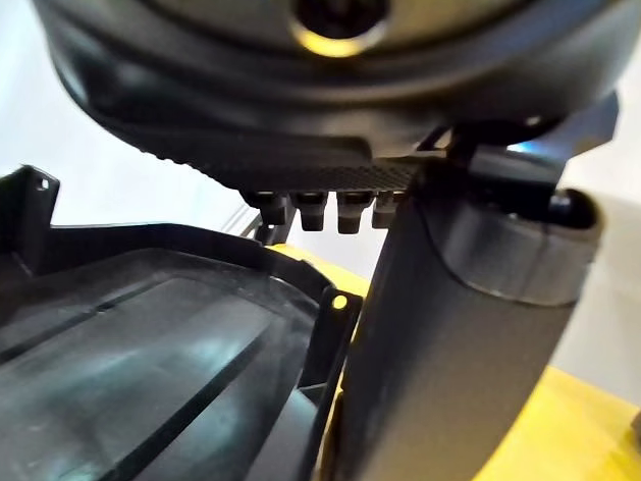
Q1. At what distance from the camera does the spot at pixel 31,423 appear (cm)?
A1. 12.8

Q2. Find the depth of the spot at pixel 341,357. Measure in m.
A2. 0.104

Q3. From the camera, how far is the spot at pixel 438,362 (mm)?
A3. 63

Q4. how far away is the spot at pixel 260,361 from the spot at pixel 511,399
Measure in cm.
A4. 13.7

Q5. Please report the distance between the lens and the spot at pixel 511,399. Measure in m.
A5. 0.064

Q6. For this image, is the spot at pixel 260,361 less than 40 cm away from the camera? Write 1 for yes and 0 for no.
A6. 1

